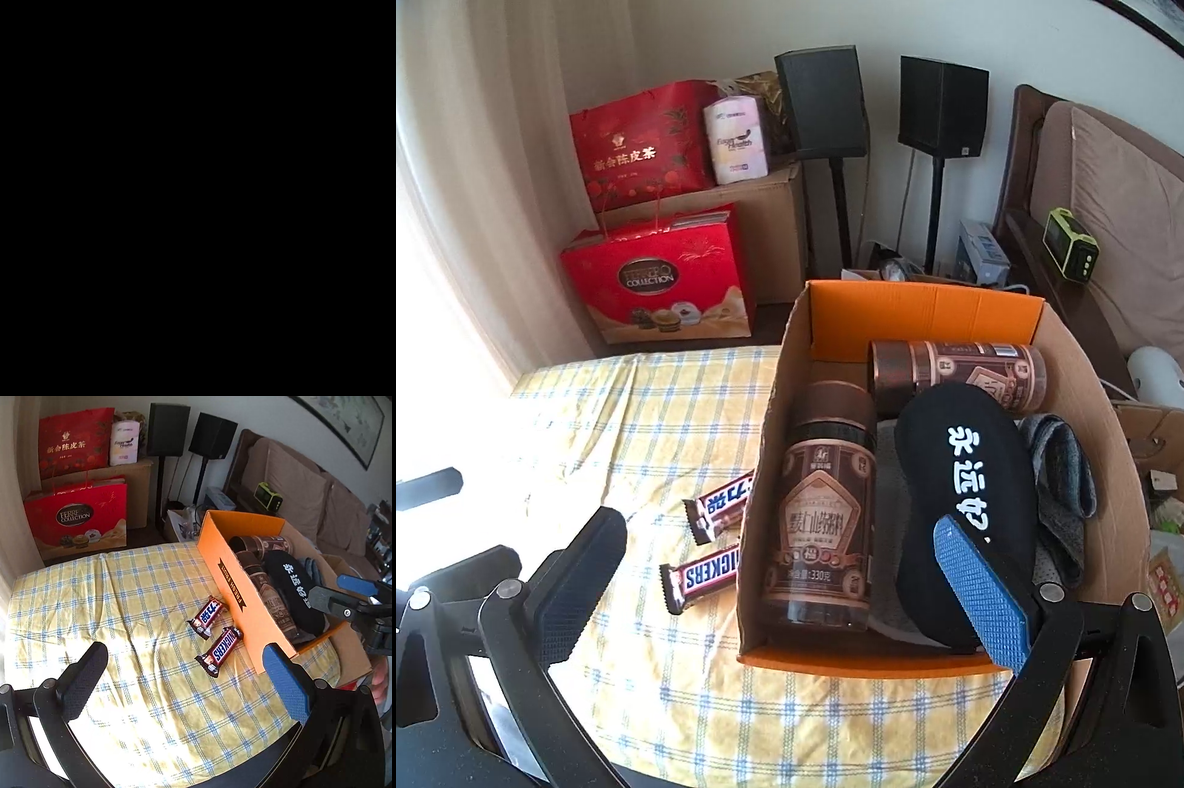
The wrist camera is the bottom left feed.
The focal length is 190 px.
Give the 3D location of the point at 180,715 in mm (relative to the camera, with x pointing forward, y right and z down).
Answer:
(196, -18, 156)

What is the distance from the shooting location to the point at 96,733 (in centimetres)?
15.4

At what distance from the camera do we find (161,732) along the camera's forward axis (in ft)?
0.580

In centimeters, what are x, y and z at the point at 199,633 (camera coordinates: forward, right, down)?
(27.0, 0.6, 6.1)

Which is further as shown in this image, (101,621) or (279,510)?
(279,510)

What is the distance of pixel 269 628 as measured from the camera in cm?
21.6

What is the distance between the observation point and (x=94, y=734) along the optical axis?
0.500 ft

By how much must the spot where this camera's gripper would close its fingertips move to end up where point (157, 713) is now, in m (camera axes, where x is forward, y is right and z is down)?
(0.061, -0.037, 0.117)

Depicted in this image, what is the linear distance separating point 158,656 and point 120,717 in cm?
10.2

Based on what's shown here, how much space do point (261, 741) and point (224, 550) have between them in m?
0.298

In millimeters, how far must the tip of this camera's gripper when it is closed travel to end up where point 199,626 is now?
146

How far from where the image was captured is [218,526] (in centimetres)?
36.9

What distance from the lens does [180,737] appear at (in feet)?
0.580

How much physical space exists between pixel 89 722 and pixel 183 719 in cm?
12.0

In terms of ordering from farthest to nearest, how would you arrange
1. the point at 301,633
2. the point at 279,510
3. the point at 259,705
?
the point at 279,510 → the point at 301,633 → the point at 259,705

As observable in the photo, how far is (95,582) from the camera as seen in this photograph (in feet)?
0.926

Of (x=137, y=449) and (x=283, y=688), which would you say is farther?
(x=137, y=449)

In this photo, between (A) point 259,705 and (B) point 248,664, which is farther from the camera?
(B) point 248,664

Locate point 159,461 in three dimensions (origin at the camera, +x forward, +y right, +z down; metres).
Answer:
(0.627, -0.143, -0.547)

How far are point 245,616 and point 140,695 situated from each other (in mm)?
183

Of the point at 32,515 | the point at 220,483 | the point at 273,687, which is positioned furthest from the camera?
the point at 220,483

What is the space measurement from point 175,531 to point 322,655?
579 millimetres

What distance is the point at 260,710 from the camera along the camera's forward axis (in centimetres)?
21.7

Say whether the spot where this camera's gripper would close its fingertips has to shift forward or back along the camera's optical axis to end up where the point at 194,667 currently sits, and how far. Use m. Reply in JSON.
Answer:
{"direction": "forward", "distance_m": 0.115}

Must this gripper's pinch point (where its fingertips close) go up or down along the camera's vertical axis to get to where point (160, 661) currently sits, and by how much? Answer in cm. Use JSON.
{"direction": "down", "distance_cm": 6.0}

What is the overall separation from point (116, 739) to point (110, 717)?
3.1cm

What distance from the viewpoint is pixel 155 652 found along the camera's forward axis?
24.4 cm
